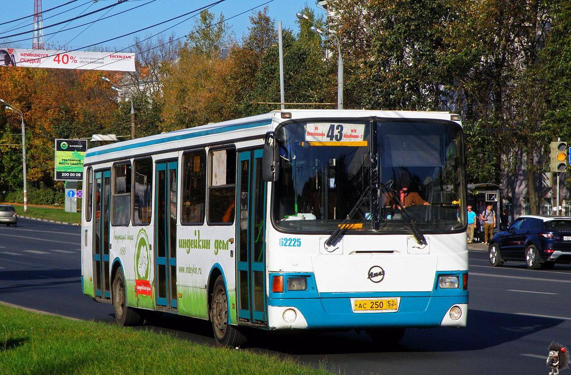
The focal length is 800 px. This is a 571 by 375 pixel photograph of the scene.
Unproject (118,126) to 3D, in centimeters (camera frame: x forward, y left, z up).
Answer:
(7338, 1526, 559)

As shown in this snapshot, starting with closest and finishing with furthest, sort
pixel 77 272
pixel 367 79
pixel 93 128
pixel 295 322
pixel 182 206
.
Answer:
pixel 295 322 < pixel 182 206 < pixel 77 272 < pixel 367 79 < pixel 93 128

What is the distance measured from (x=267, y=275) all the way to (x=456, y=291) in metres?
2.10

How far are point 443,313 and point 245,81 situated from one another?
46867 mm

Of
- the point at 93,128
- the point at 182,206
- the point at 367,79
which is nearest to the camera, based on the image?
the point at 182,206

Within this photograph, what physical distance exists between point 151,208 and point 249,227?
2972mm

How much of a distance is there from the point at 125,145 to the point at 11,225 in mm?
46150

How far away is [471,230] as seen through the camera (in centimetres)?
3609

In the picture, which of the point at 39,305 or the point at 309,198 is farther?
the point at 39,305

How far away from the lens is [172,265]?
36.3 ft

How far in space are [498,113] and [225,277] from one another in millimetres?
29379

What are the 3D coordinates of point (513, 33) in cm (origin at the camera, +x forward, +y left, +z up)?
(3519, -999, 675)

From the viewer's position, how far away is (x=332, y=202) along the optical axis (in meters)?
8.55

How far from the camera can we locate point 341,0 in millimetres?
39375

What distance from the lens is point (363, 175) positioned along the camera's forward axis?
8.64 m

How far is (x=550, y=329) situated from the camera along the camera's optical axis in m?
11.2

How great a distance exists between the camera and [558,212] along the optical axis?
94.6 feet

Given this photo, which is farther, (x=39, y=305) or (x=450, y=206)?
(x=39, y=305)

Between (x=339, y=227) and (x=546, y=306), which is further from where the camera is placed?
(x=546, y=306)

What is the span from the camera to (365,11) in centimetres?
4016

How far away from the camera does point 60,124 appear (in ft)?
256

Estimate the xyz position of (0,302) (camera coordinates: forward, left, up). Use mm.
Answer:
(15336, 5455, -2197)

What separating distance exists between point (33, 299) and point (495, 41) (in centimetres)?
2542
